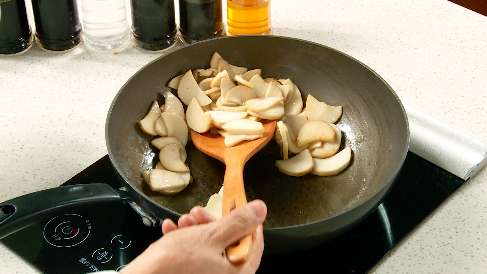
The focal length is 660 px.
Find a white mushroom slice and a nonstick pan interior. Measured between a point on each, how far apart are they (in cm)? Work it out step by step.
White mushroom slice: at (237, 138), depth ≈ 67.5 cm
Nonstick pan interior: at (260, 172), depth ≈ 67.9 cm
Difference in the image plane ≈ 4.3 cm
Depth difference = 67.9 - 67.5 = 0.4 cm
Total distance = sqrt(difference in the image plane^2 + depth difference^2) = sqrt(4.3^2 + 0.4^2) = 4.3 cm
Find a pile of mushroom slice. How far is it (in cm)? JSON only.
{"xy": [167, 146], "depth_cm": 67.4}
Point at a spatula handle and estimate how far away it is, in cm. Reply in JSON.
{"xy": [234, 202], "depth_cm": 56.9}
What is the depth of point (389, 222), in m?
0.609
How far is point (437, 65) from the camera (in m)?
0.804
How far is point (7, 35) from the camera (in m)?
0.785
